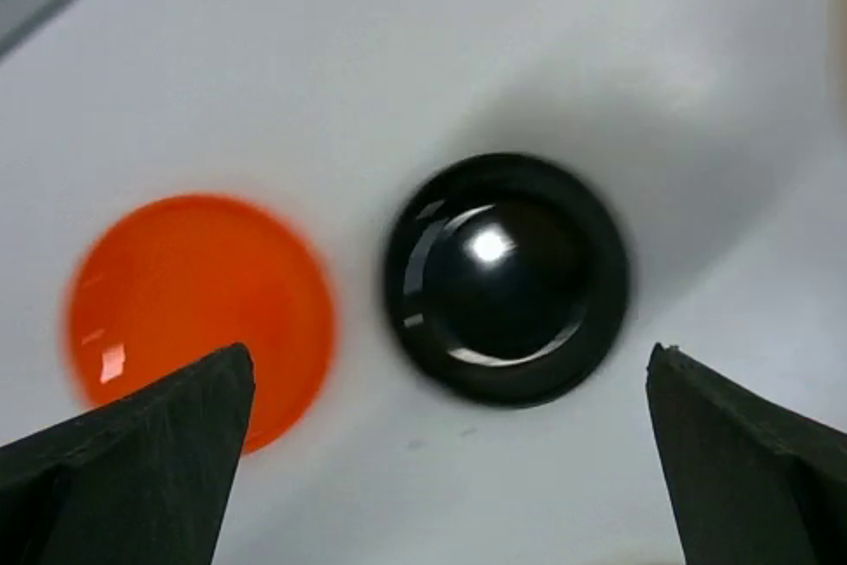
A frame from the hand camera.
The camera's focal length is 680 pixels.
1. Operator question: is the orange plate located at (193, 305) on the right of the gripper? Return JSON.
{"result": false}
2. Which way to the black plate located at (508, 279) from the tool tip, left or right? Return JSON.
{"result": "right"}
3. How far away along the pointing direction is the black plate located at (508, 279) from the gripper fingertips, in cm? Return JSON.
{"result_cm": 18.0}
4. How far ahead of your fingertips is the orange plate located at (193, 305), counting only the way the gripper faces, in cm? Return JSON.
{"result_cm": 16.2}
